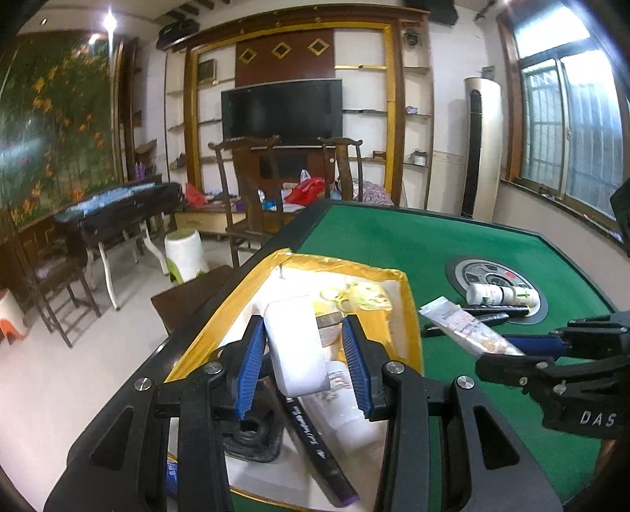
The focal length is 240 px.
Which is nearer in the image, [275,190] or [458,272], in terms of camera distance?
[458,272]

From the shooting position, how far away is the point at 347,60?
1.567 metres

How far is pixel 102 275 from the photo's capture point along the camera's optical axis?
1601 mm

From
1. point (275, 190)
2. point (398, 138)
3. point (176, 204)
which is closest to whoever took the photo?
point (275, 190)

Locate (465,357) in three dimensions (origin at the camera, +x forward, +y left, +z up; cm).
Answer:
(19.5, -16.7, -10.1)

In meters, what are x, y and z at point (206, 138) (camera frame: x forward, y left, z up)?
(2.171, 1.001, 1.263)

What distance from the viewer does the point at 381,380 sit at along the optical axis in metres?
0.073

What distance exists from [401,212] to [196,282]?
751 millimetres

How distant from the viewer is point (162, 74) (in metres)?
1.848

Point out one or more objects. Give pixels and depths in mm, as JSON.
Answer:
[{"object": "gold-rimmed tray", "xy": [408, 311], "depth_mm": 232}, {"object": "black marker", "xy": [315, 437], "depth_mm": 137}, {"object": "white rectangular block", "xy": [295, 347], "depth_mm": 108}, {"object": "white bottle", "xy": [347, 410], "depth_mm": 148}]

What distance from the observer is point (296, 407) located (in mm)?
162

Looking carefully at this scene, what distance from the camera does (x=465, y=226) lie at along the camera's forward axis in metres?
0.566

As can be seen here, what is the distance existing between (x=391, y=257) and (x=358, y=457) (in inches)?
13.00

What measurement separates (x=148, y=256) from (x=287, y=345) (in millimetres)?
2315

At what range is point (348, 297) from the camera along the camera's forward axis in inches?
10.51

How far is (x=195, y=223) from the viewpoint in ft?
6.999

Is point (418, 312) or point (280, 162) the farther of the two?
point (280, 162)

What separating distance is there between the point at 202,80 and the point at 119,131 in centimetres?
110.4
